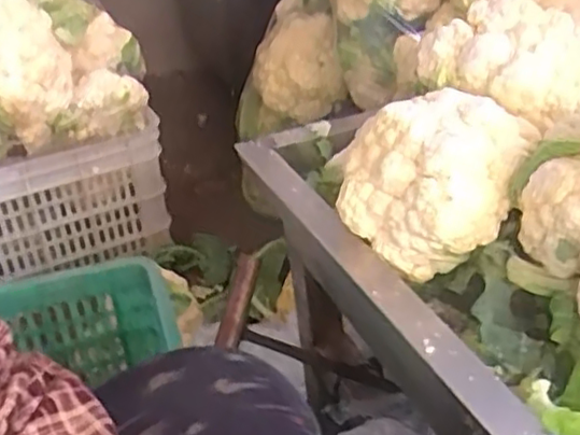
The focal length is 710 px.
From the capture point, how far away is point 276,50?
1.358 m

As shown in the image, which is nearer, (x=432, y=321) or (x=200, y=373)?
(x=200, y=373)

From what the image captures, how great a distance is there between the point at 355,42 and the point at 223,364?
2.498 ft

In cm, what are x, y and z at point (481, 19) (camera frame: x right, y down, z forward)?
(17.9, -18.5, 65.1)

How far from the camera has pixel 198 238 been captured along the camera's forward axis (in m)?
1.351

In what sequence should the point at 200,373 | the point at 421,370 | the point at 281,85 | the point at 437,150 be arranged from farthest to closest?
the point at 281,85 > the point at 437,150 > the point at 421,370 > the point at 200,373

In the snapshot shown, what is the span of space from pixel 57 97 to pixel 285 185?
0.555 metres

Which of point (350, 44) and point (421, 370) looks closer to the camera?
point (421, 370)

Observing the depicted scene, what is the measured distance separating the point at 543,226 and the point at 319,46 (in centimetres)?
87.8

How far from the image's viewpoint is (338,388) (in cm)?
69.1

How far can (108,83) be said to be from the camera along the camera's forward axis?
112.8 centimetres

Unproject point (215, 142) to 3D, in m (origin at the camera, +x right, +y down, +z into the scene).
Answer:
(-0.191, -0.194, 1.838)

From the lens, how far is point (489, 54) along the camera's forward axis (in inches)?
24.08

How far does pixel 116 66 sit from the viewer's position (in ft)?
3.811

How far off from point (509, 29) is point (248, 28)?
84.7cm

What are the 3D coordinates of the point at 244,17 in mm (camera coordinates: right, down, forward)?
(-89, -394, 1390)

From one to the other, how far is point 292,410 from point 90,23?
93.1 centimetres

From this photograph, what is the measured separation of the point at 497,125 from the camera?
0.513m

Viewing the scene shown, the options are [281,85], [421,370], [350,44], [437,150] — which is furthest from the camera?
[281,85]

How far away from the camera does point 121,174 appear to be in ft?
4.023

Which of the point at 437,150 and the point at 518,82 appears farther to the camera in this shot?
the point at 518,82

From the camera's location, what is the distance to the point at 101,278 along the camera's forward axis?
35.47 inches

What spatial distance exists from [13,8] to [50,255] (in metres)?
0.425
